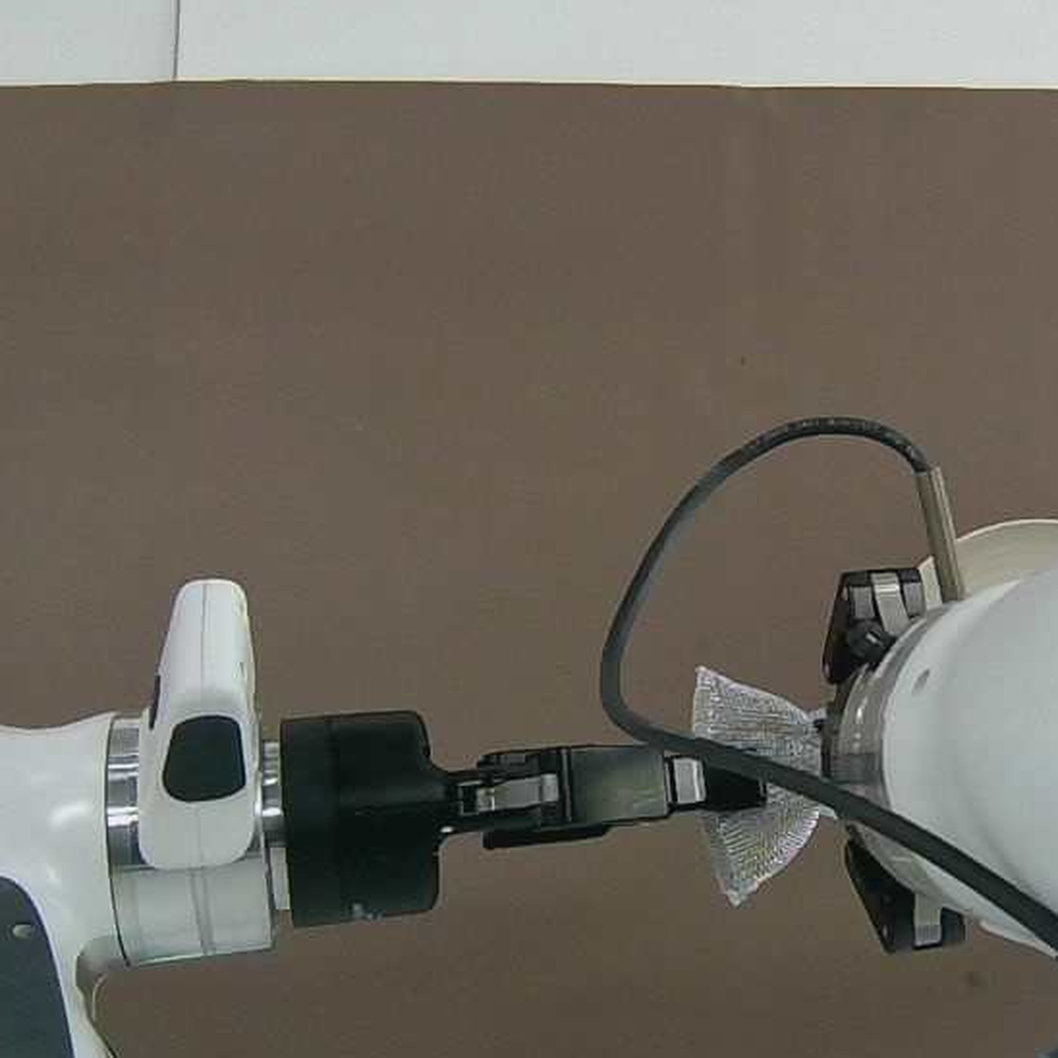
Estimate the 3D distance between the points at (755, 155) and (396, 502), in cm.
33.6
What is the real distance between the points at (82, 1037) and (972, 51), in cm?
82.0
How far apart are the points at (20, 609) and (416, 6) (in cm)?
48.5
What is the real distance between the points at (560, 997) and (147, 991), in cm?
25.6
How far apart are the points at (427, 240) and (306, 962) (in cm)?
48.1
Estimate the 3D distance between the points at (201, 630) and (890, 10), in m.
0.72
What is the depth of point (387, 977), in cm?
83.8
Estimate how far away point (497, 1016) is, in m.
0.83
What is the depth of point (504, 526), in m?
0.87
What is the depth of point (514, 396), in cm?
88.0
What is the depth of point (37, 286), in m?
0.88
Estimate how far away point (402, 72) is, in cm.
89.6
